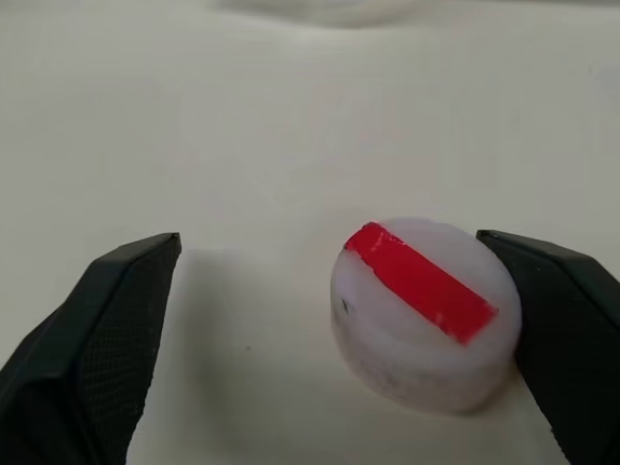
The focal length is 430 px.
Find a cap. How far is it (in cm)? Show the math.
Pixel: (423, 313)
Endpoints: (331, 290), (517, 337)
Size in the image = sqrt((517 - 331)**2 + (337 - 290)**2) = 192 px
True size ~ 3.6 cm
Depth = focal length * true size / size in the image = 430 * 3.6 / 192 = 8.1 cm
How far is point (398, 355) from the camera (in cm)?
7.7
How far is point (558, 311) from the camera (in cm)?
7.1
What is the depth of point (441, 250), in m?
0.08
